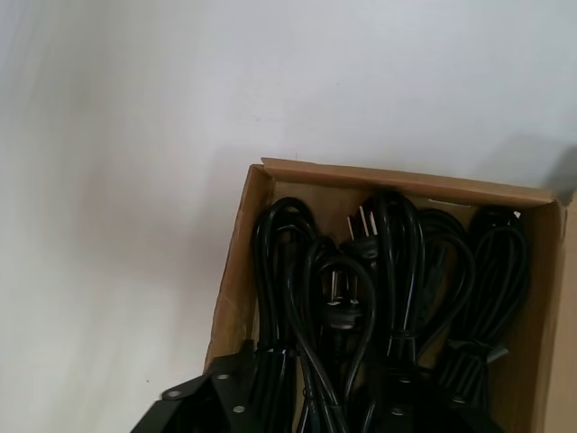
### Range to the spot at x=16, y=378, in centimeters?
29.3 centimeters

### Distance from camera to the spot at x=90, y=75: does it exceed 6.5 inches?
Yes

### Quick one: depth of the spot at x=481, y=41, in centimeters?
26.0 centimeters

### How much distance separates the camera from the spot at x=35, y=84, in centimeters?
29.4 centimeters

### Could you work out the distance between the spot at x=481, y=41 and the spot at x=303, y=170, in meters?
0.173 meters

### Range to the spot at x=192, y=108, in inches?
11.1 inches

